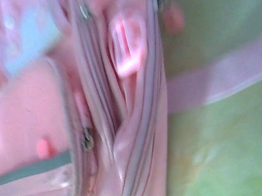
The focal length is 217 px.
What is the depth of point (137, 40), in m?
0.127
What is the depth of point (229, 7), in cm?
14.3
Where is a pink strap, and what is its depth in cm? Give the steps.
Location: (229, 72)
Edges: (226, 54), (240, 90)
Span in pixels = sqrt((240 - 226)**2 + (90 - 54)**2) = 39 px
Physical span ~ 2.6 cm
Distance from the camera = focal length * physical span / span in pixels = 217 * 2.6 / 39 = 14.5 cm
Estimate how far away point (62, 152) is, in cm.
16.4
